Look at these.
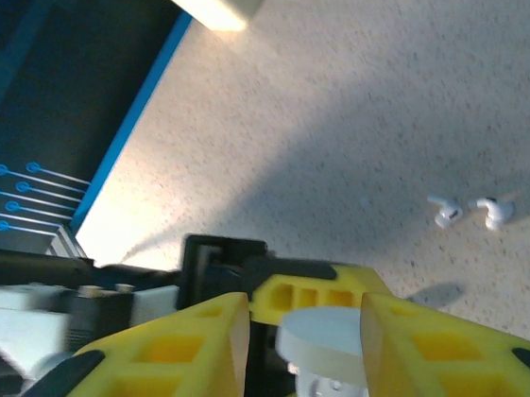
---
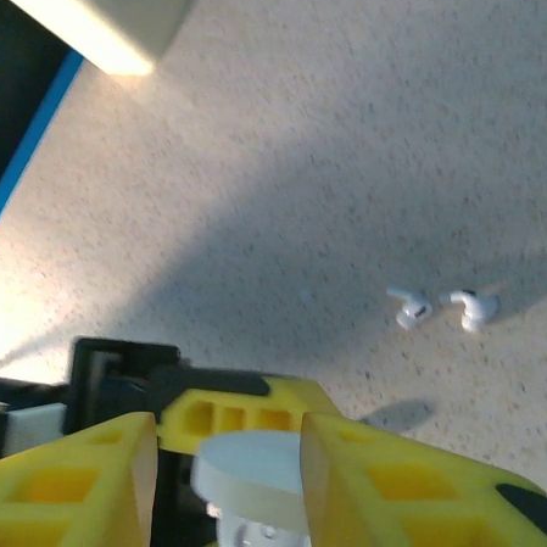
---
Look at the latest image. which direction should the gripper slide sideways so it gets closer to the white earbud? Right
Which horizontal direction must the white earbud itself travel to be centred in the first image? Left
